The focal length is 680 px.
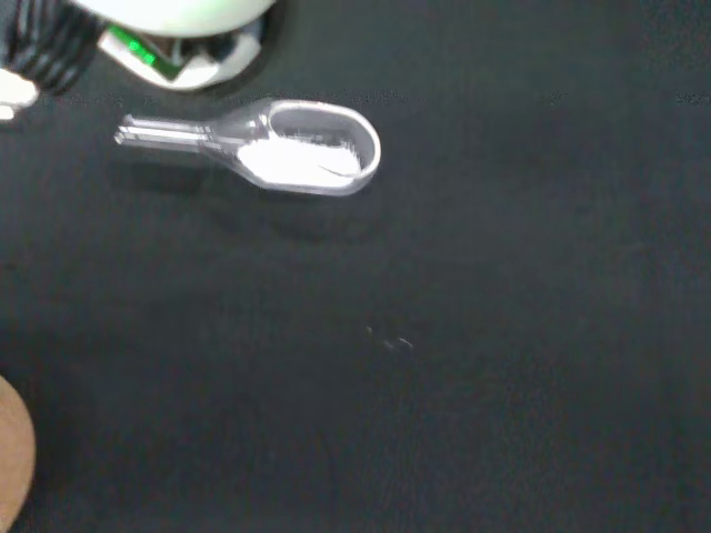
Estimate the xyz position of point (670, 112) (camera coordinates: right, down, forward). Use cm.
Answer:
(14.0, -7.0, 30.7)

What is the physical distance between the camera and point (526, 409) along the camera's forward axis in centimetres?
24.6

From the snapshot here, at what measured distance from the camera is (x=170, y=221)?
0.276m

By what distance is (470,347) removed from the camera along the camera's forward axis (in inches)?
10.02

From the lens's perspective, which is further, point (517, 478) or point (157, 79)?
point (157, 79)

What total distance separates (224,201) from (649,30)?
217 millimetres

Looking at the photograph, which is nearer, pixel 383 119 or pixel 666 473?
pixel 666 473

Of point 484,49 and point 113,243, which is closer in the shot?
point 113,243

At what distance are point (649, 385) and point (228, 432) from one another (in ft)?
0.507

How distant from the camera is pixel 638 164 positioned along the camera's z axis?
0.294 metres

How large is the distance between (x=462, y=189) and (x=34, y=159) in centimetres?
18.0

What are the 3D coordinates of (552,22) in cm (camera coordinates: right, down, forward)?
(9.3, -11.8, 32.8)

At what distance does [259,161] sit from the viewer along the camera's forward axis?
0.281 meters

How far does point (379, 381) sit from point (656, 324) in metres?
0.110

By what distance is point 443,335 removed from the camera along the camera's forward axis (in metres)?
0.256

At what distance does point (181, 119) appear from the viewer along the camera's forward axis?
11.67 inches

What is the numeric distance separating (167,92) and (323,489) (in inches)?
7.27

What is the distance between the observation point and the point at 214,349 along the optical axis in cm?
25.2

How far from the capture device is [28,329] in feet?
0.837

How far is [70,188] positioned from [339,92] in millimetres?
122

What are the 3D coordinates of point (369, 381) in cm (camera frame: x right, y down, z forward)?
(0.4, 4.2, 24.7)
